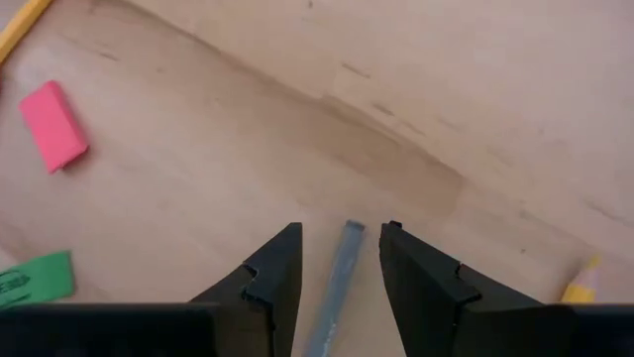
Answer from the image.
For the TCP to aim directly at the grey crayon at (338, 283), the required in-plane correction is 0 centimeters to the left and 3 centimeters down.
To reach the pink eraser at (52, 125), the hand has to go left.
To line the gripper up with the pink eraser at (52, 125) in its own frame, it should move 14 centimeters to the left and 3 centimeters up.
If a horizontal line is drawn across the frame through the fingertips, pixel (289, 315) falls below it.
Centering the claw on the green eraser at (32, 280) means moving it 14 centimeters to the left and 4 centimeters down.
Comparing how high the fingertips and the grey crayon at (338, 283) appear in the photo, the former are higher.
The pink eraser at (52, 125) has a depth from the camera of 16 centimeters.
